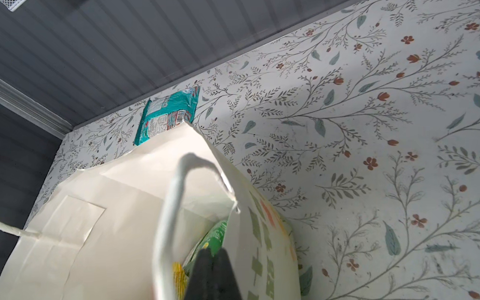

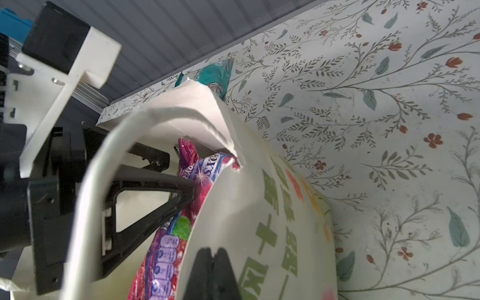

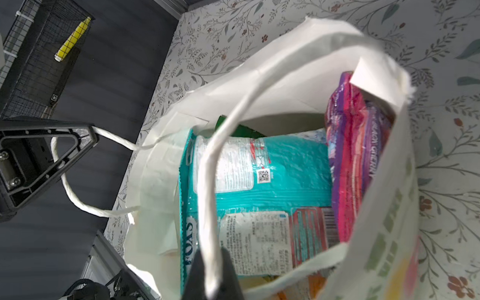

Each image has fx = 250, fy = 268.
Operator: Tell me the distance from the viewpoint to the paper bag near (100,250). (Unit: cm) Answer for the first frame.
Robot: 27.4 cm
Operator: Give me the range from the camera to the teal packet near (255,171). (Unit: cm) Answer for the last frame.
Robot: 22.2 cm
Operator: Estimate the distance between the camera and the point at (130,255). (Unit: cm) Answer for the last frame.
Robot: 22.2 cm
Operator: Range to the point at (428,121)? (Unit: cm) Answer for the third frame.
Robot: 33.4 cm
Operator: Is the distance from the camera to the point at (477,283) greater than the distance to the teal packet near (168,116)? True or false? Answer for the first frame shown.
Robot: false
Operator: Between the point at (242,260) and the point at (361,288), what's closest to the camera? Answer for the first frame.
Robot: the point at (242,260)
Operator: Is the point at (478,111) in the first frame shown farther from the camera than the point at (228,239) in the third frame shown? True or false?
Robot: true
